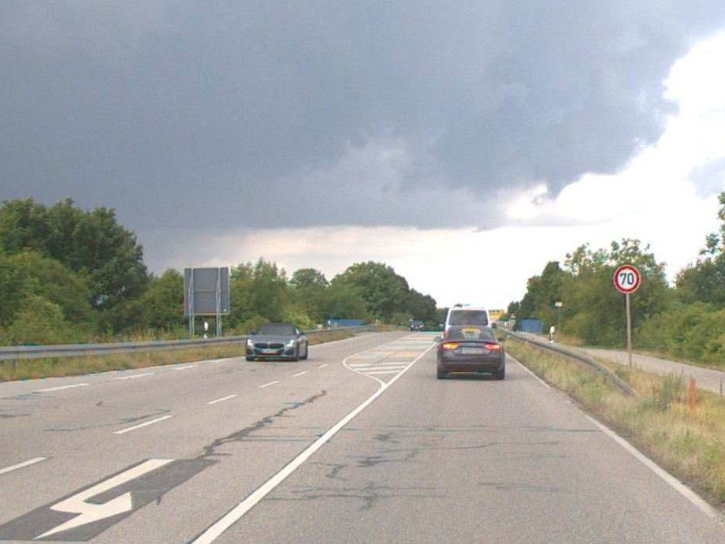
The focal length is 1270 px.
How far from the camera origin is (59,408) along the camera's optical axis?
2198 centimetres

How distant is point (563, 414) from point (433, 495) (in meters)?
10.1

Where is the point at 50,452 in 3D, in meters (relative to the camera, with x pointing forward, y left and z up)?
(14.70, 3.51, -1.95)

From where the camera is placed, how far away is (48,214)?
73.2 meters

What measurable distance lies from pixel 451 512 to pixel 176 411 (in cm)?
1154

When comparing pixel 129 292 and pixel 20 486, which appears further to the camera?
pixel 129 292

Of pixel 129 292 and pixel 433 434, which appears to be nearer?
pixel 433 434

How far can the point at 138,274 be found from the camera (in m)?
72.6

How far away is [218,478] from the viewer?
12342mm

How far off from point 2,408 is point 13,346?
17.2m

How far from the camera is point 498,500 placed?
36.0 feet

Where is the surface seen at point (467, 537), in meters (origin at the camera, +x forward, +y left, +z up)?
(8.99, -0.75, -1.80)

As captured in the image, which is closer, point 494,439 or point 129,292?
point 494,439

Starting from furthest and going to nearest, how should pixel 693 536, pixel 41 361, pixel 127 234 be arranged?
1. pixel 127 234
2. pixel 41 361
3. pixel 693 536

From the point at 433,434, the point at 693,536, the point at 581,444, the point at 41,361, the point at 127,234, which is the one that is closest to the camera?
the point at 693,536

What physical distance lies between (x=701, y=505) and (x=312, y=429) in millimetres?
8253

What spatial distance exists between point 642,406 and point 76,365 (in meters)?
21.7

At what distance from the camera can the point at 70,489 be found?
11.5 metres

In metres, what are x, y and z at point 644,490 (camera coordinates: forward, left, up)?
(11.52, -2.60, -1.93)

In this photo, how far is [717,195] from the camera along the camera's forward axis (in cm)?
3604

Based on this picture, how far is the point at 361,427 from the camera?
709 inches

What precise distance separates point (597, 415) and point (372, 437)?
539cm

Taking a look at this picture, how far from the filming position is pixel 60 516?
9.98m
